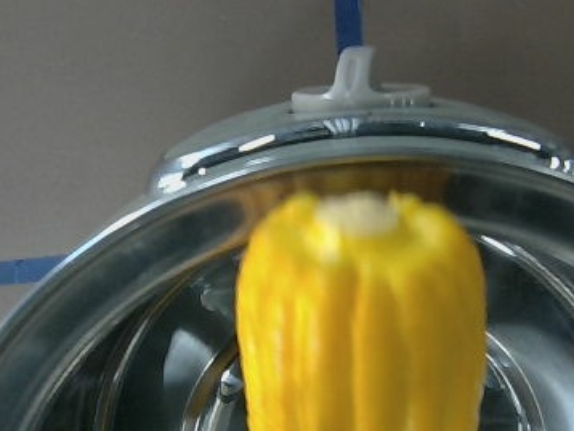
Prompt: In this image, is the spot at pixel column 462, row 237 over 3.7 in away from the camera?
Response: yes

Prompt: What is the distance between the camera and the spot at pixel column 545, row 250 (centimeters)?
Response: The depth is 18.2 cm.

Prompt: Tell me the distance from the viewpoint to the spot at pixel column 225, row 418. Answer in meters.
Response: Looks like 0.269 m.

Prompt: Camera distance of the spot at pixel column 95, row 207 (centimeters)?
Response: I'd say 30.2 cm.

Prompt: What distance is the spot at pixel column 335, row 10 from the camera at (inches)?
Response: Its depth is about 11.3 in.

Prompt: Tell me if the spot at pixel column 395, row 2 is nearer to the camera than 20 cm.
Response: no

